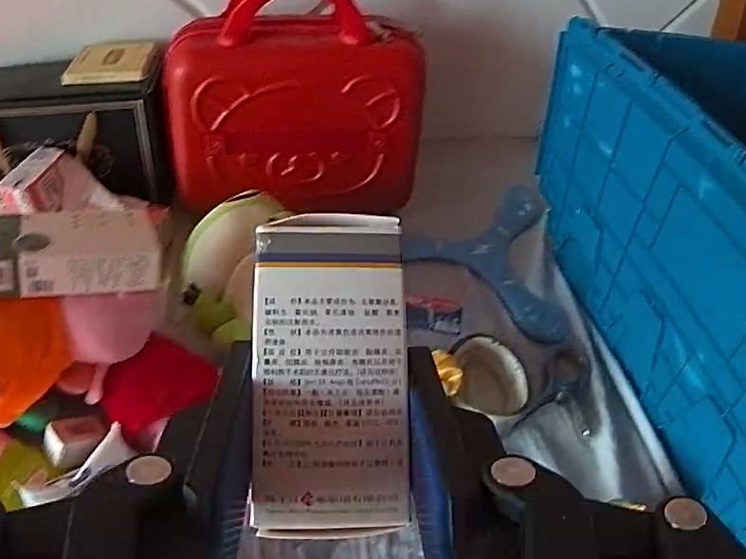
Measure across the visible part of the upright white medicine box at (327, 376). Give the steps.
True size ≈ 2.8 cm
Edge pixels: (251, 376), (407, 376)
Size in the image = 407 − 251 = 156 px
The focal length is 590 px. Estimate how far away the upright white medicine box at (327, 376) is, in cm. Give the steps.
Depth = focal length × true size ÷ size in the image = 590 × 2.8 ÷ 156 = 10.6 cm
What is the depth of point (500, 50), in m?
0.762
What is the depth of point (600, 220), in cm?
48.2
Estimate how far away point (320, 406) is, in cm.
9.8
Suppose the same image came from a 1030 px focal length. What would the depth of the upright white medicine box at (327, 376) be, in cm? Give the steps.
Depth = focal length × true size ÷ size in the image = 1030 × 2.8 ÷ 156 = 18.5 cm
